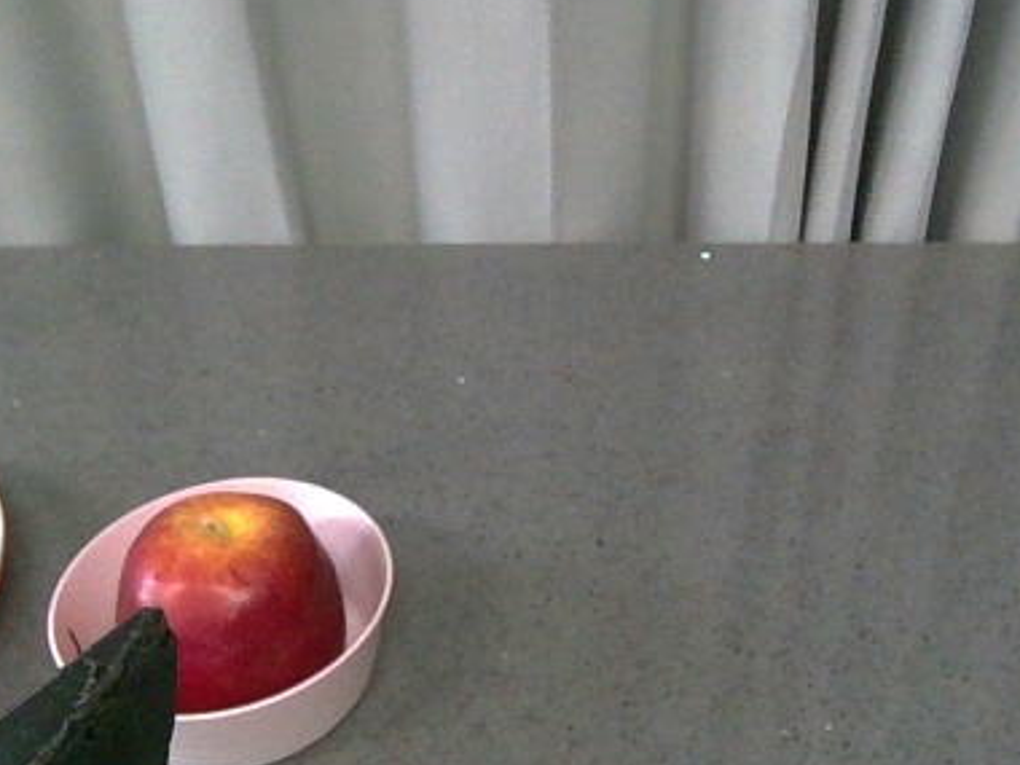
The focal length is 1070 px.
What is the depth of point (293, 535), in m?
0.371
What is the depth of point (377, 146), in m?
0.709
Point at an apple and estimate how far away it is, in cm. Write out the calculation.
Location: (240, 575)
Opposite edges: (167, 505), (287, 686)
Size in pixels = √((287 − 167)² + (686 − 505)²) = 217 px
True size ≈ 7.5 cm
Distance = focal length × true size / size in pixels = 1070 × 7.5 / 217 = 37.0 cm
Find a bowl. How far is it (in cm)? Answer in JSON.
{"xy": [245, 736], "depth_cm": 35.7}
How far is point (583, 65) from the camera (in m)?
0.658
